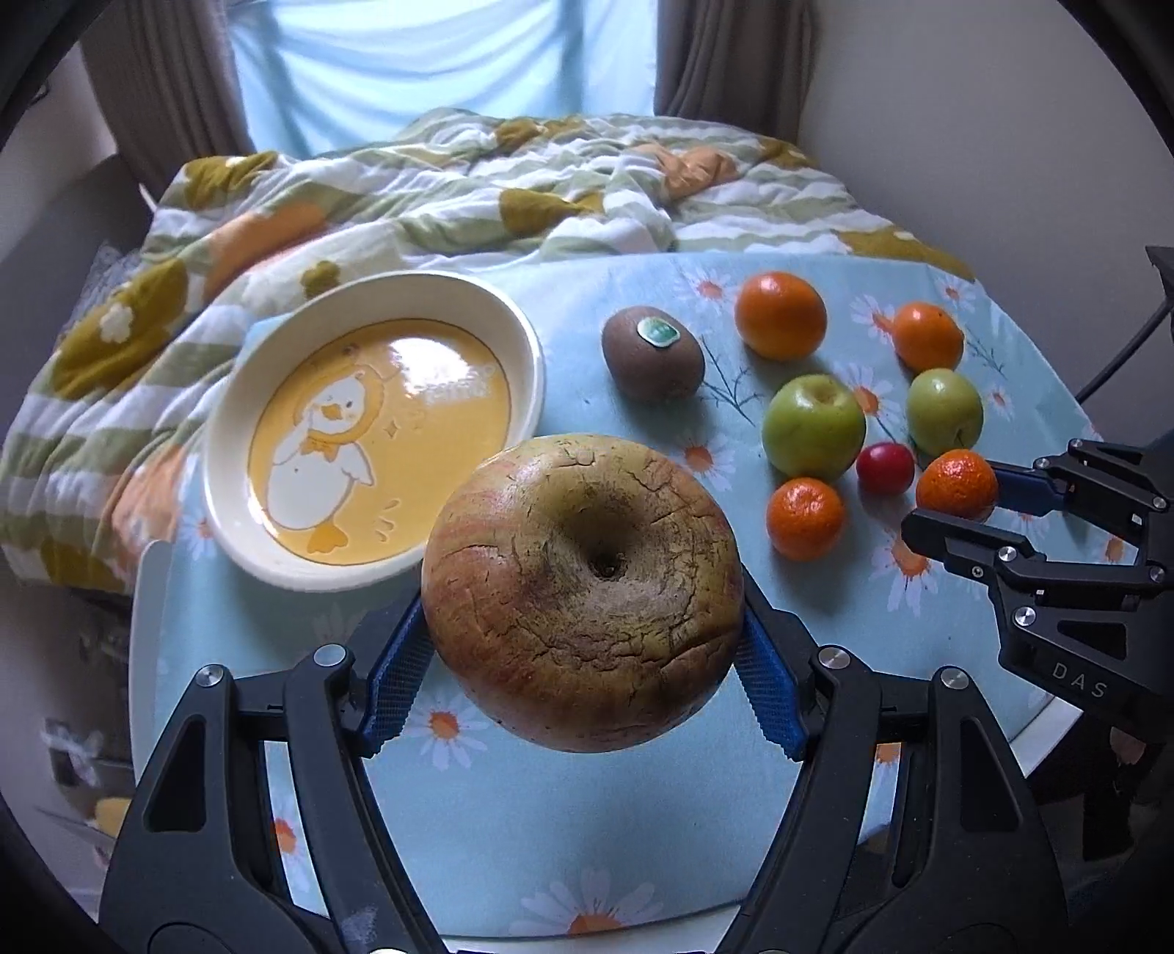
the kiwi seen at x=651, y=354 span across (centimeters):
5
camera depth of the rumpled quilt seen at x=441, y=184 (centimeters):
69
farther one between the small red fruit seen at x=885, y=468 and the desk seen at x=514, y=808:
small red fruit
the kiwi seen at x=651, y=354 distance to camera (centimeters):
22
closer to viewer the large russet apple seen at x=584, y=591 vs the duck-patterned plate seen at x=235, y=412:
large russet apple
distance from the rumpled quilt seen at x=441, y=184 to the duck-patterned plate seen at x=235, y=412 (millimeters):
667
